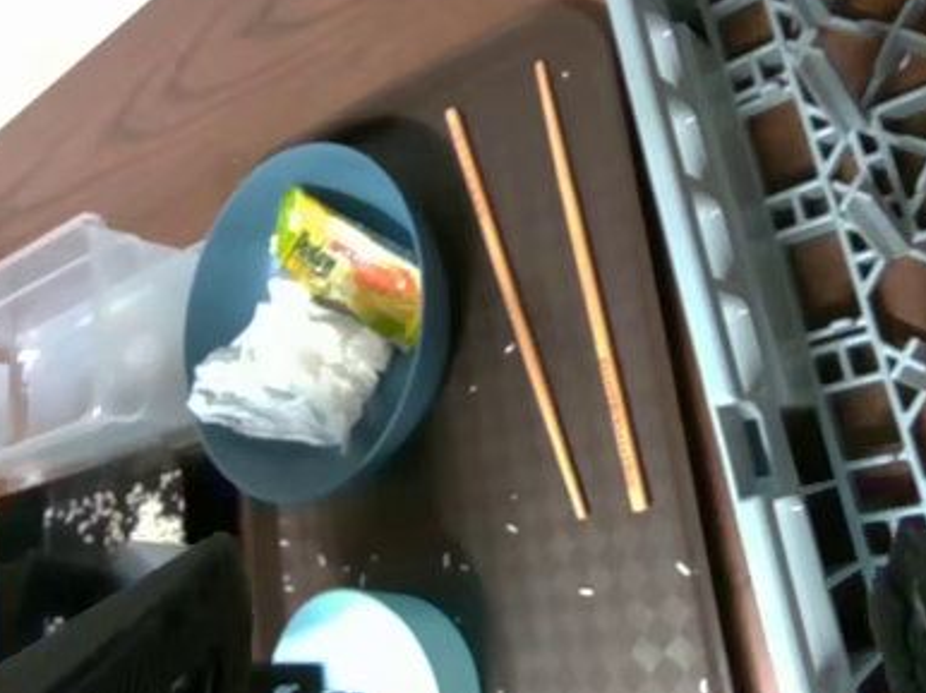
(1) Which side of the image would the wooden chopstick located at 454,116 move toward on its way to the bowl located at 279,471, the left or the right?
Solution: left
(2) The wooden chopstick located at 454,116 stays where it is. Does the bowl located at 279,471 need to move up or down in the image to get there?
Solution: up
